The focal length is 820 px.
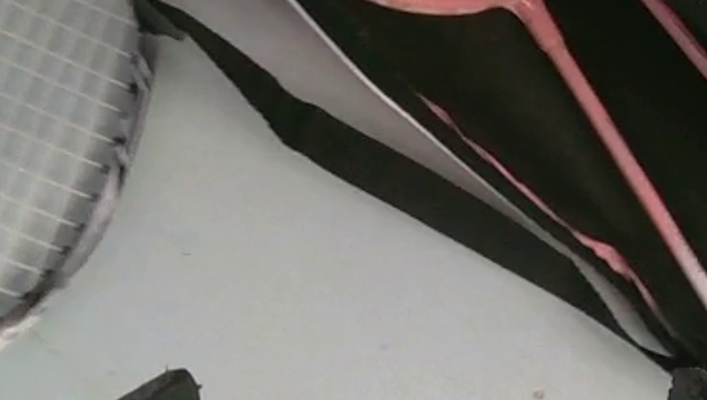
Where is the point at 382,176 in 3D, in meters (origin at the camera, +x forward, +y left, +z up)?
(0.318, -0.012, 0.009)

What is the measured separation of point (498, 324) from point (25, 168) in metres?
0.179

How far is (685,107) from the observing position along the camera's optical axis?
1.027ft

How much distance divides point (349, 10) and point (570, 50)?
84mm

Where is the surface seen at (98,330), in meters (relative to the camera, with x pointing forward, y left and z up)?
(0.283, 0.085, -0.045)

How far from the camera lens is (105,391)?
0.280 metres

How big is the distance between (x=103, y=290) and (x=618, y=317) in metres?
0.195

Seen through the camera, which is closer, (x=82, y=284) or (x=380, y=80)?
(x=82, y=284)

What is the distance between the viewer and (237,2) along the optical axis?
318 millimetres

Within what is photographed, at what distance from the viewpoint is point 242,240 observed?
30.1 centimetres

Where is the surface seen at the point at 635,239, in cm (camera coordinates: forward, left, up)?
(30.8, -11.0, -1.5)

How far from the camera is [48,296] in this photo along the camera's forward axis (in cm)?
27.4

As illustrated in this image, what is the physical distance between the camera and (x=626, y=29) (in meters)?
0.315

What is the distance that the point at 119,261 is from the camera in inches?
11.40

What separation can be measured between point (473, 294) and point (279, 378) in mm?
83

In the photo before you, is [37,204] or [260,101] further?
[260,101]

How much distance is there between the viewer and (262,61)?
316mm

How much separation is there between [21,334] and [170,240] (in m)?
0.057

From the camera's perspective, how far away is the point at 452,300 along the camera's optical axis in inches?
12.48

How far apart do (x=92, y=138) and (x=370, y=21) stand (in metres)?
0.105

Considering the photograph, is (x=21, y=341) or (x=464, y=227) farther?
(x=464, y=227)
